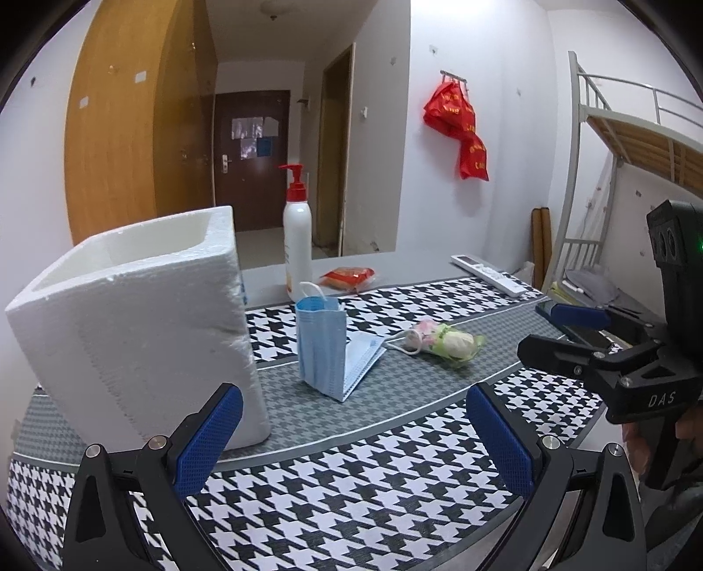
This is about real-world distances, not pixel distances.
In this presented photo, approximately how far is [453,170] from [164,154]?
1650mm

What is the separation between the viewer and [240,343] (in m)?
0.147

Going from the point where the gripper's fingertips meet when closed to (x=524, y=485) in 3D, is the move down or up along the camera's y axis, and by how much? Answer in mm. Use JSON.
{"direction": "down", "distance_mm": 20}

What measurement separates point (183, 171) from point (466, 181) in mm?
1927

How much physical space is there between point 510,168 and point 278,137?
2932mm

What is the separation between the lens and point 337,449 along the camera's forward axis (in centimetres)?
19.7

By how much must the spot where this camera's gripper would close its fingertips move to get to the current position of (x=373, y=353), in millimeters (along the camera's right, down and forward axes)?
(21, 15, 146)

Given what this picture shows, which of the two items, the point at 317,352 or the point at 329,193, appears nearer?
the point at 317,352

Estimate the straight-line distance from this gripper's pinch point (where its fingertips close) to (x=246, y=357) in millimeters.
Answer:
68

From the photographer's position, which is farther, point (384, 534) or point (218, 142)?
point (218, 142)

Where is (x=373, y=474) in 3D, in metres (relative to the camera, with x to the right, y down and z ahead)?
(0.015, 0.129, 0.178)

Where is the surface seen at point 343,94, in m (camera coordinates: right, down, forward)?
(-0.103, -2.112, 2.094)

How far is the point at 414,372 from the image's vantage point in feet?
0.926

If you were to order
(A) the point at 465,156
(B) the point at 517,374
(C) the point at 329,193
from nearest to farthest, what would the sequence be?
(B) the point at 517,374
(A) the point at 465,156
(C) the point at 329,193

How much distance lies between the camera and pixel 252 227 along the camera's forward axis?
3.546 meters

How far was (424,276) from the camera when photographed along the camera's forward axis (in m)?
0.506

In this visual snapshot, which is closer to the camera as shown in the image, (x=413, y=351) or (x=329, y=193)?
(x=413, y=351)

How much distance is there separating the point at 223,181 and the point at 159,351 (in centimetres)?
377.4

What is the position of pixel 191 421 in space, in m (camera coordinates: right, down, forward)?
(-0.057, 0.041, 0.076)

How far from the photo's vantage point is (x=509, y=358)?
0.989ft

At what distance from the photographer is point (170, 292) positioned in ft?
0.366

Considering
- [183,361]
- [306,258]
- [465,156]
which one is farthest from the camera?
[465,156]

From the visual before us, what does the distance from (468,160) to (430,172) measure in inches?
10.13

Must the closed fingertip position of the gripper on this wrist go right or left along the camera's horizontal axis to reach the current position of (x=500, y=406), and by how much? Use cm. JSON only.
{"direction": "right", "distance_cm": 5.5}

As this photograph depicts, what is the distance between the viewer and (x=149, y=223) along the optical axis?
20.6cm

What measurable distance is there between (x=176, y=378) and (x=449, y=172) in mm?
1631

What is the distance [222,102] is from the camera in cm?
249.8
